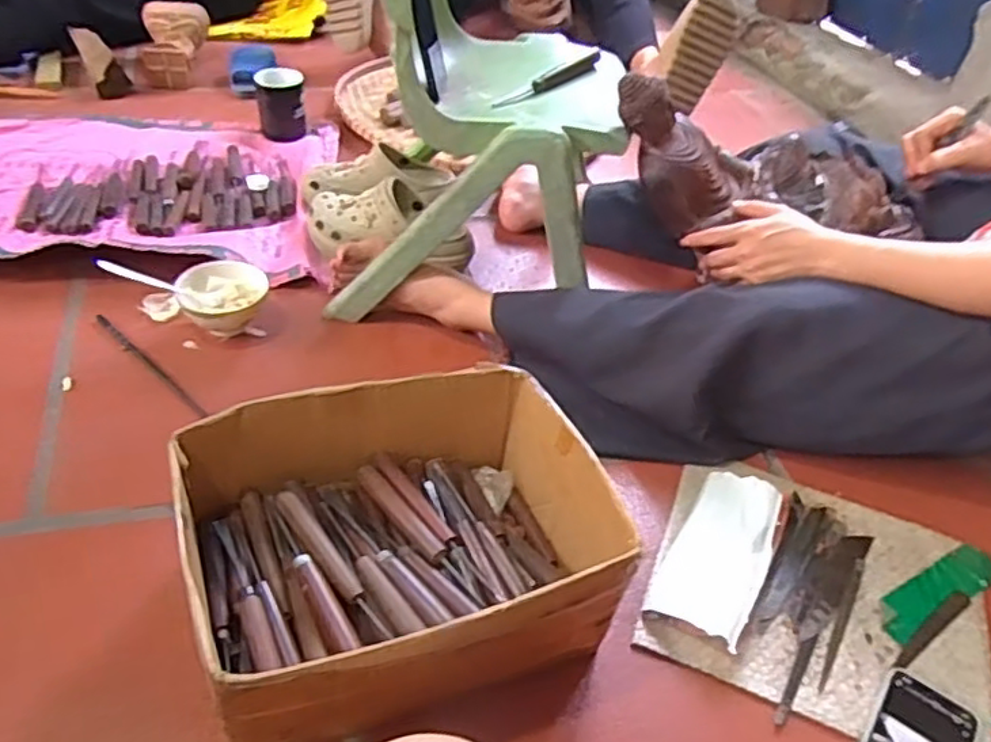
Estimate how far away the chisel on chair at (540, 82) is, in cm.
93.9
